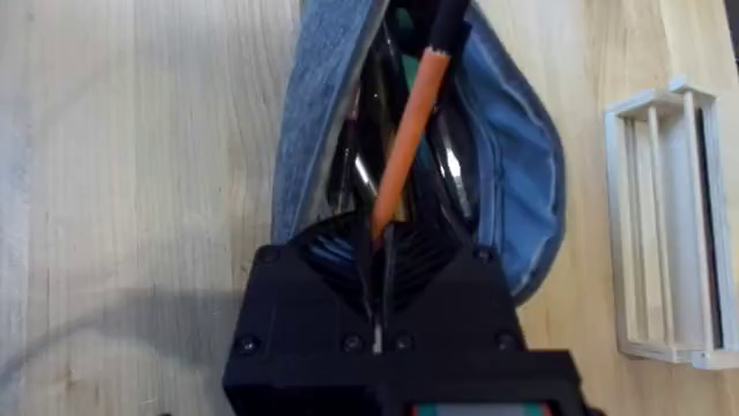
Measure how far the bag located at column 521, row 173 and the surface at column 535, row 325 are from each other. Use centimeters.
About 14.2 centimeters, straight-line.
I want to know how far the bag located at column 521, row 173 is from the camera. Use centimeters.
Looks like 19.3 centimeters.
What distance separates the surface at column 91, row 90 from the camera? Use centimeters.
Depth: 22.1 centimeters.
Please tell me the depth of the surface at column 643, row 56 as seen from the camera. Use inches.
14.3 inches, roughly.
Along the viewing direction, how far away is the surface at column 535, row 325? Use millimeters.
It's roughly 287 millimeters from the lens.
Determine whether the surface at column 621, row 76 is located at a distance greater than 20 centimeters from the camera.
yes
